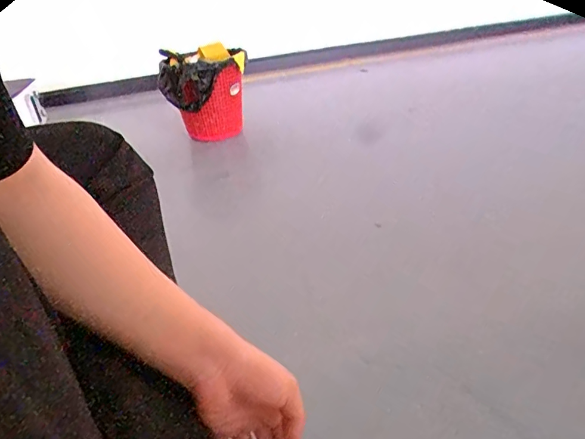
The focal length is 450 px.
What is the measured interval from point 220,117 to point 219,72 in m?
0.147

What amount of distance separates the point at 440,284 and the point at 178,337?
3.757 ft

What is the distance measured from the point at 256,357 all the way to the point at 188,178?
1483mm

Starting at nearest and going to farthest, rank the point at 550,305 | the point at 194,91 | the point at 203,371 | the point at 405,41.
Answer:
the point at 203,371 < the point at 550,305 < the point at 194,91 < the point at 405,41

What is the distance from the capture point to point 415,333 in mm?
1617

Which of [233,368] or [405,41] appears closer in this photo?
[233,368]

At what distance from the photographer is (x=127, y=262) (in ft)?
1.407

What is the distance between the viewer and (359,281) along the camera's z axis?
1838 mm

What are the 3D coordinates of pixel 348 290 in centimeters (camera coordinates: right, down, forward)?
(23.6, 30.0, 187.9)

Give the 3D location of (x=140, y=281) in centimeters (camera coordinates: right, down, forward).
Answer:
(-14.5, 6.0, 42.7)

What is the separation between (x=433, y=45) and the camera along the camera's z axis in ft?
5.162

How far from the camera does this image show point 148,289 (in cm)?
42.5

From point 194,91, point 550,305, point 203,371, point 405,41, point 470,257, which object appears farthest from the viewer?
point 405,41

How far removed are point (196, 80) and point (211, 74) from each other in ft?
0.175

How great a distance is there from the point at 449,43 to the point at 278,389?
4.637 ft

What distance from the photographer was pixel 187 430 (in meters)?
0.406

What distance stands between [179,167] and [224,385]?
4.974 ft

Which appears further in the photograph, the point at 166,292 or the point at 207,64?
the point at 207,64

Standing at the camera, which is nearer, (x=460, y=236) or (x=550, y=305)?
(x=550, y=305)

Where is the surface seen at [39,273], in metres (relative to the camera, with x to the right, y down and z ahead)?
(-0.219, 0.047, 0.386)

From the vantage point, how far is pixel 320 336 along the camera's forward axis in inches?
79.90

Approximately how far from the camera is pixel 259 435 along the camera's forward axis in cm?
47.7

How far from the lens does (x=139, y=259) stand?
431mm
